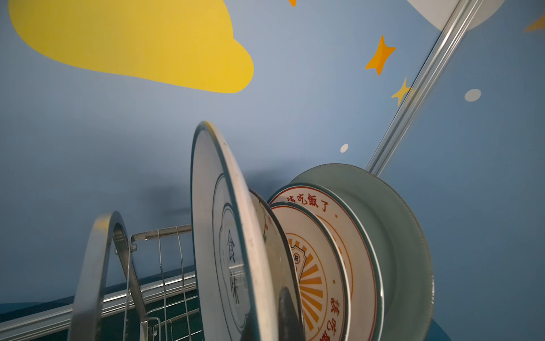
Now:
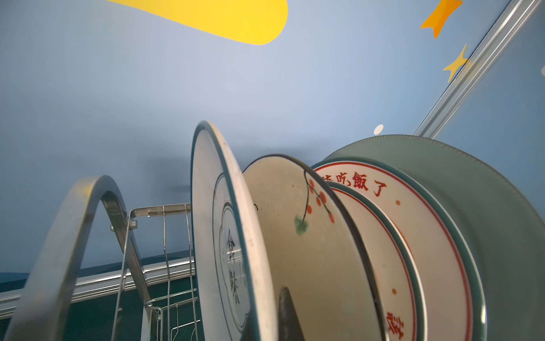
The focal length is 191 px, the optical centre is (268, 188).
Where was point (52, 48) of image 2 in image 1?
[67, 111]
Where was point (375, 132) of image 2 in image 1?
[340, 151]
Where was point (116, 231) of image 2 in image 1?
[119, 254]
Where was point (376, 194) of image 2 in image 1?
[323, 210]
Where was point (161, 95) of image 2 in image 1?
[154, 137]
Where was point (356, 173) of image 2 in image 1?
[309, 194]
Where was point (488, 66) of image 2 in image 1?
[427, 92]
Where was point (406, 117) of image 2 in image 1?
[368, 136]
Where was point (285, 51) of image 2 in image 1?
[255, 95]
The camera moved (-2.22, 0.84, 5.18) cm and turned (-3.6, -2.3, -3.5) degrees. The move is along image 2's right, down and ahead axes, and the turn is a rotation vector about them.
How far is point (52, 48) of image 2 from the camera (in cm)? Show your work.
Match in image 1: (67, 111)
Lens distortion: small, but non-square pixels can throw off triangulation
Estimated depth: about 18.1 cm
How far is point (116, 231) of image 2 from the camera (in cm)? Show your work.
Match in image 1: (119, 254)
Lens distortion: small, but non-square pixels can throw off triangulation
Estimated depth: about 18.6 cm
